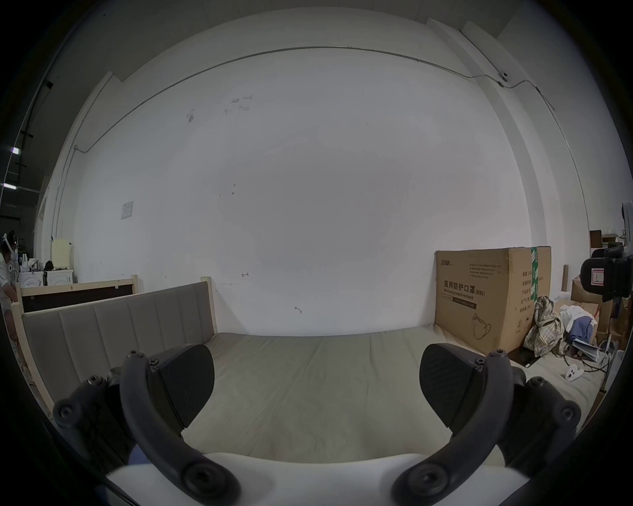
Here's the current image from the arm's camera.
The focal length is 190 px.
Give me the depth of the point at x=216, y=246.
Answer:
113.9 centimeters
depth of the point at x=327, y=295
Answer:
111.6 centimeters
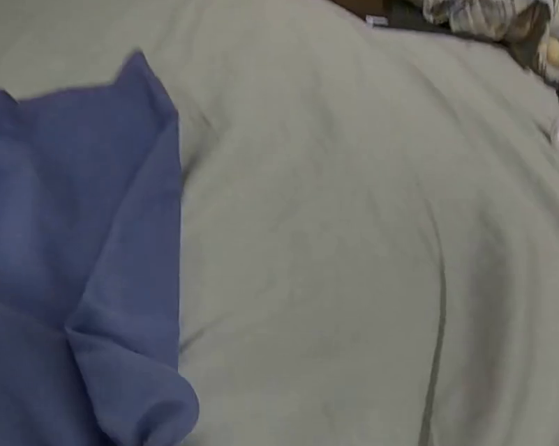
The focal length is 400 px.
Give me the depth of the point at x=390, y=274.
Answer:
18.7 centimeters
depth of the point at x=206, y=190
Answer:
20.2 centimeters
